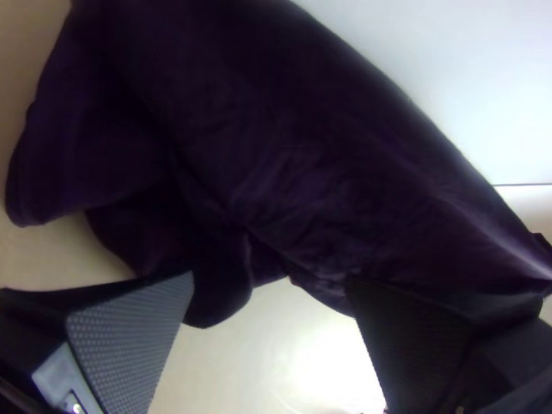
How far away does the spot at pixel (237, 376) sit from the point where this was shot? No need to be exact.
0.22 meters.
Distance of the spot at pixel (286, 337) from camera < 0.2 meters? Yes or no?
No.
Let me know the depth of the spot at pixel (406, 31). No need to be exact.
0.38 meters.
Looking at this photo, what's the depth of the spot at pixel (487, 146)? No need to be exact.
0.63 meters.
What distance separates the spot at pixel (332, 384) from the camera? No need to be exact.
0.35 meters.
